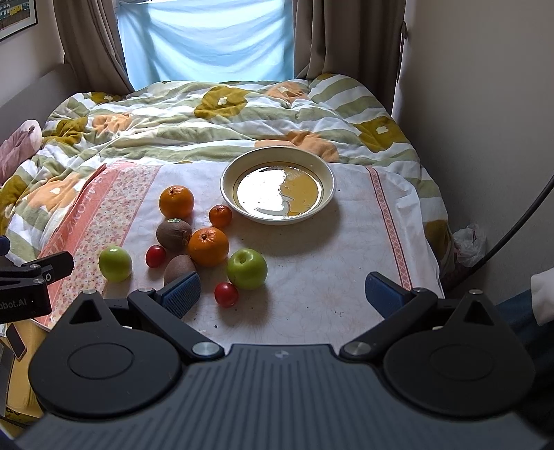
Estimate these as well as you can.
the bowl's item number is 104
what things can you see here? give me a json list ["bowl", "oranges", "green apples", "small red round fruits", "brown round fruits", "tablecloth", "patchwork-style bedding", "curtains", "window", "black gripper"]
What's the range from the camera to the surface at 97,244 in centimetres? Around 38.3 cm
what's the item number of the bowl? the bowl's item number is 104.
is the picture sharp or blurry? it's mostly sharp and clear.
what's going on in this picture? a black gripper is pointed at a cloth-covered table with a bowl and assorted round fruits on it, with a bed and a curtained window behind.
